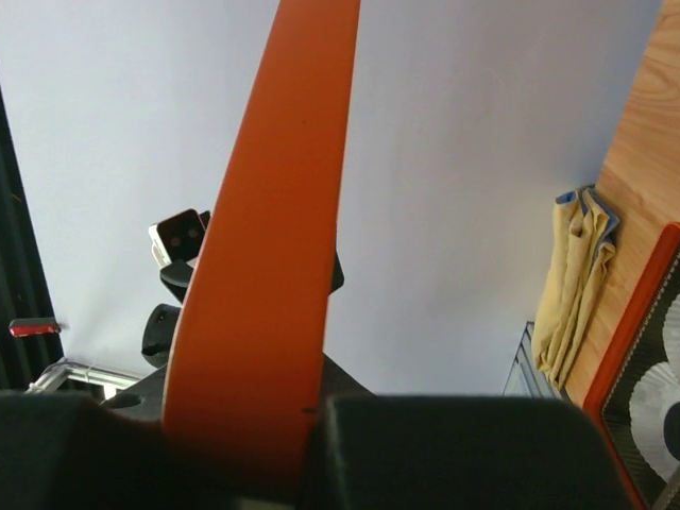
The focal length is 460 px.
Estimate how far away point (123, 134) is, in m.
0.758
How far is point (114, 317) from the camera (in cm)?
94.7
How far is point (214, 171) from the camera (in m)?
0.750
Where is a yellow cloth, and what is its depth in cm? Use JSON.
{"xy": [587, 222], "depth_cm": 52.5}
